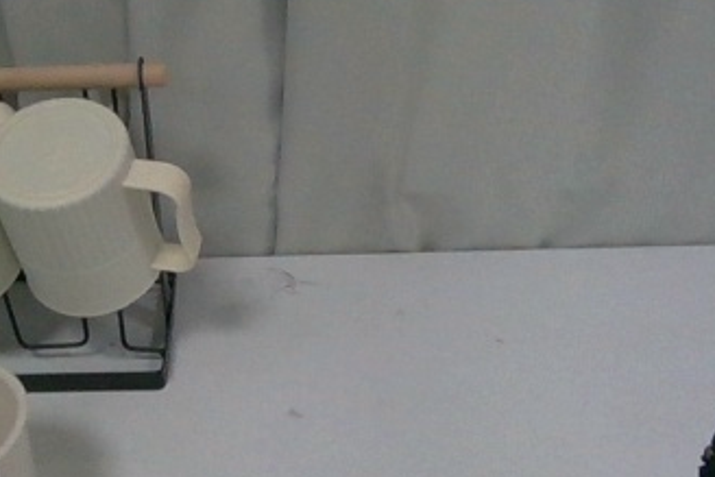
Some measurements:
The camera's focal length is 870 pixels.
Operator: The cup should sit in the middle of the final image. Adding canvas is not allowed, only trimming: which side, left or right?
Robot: Right
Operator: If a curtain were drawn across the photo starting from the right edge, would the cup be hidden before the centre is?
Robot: No
